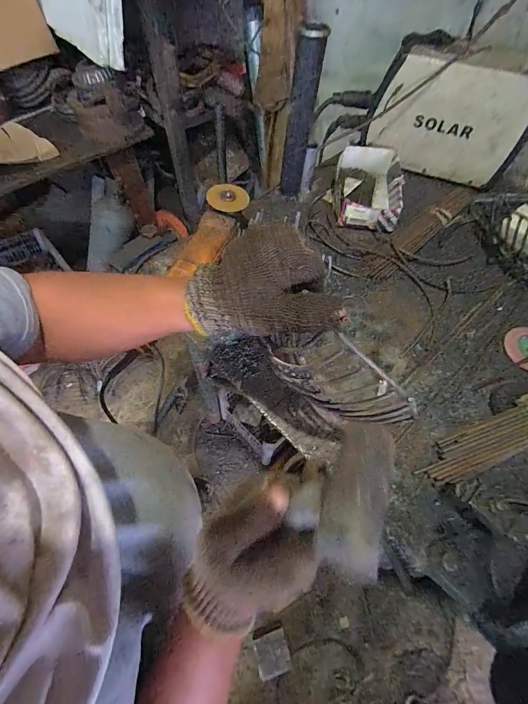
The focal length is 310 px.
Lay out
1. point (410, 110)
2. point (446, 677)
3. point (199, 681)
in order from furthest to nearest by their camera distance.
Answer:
point (446, 677) > point (410, 110) > point (199, 681)

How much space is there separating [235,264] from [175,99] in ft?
3.910

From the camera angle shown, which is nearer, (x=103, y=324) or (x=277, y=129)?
(x=103, y=324)

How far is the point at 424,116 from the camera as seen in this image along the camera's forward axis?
0.706 metres

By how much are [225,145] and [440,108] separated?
0.908m

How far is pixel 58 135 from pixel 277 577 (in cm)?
157.9

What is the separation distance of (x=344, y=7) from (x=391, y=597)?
1.891 m

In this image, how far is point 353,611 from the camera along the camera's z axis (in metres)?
1.078

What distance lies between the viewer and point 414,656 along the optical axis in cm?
99.4

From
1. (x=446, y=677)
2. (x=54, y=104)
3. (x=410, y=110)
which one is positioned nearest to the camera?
(x=410, y=110)

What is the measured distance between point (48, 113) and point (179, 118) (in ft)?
1.552

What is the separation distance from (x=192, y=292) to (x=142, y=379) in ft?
4.195

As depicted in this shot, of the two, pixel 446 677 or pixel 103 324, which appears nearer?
pixel 103 324

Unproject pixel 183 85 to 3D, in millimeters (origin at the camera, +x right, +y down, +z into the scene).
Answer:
(-285, -943, 1101)

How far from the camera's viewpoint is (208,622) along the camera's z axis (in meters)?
0.229

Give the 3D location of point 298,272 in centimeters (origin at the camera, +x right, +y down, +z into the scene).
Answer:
(2.8, -6.4, 25.0)

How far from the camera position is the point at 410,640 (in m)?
1.023

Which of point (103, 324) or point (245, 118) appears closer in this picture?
point (103, 324)

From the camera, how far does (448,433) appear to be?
0.480 m

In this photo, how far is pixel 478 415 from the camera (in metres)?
0.499

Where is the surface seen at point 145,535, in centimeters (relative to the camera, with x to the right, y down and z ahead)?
(-10.9, 16.9, 28.8)

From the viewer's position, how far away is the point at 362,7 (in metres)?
0.867

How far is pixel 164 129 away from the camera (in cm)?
119.0
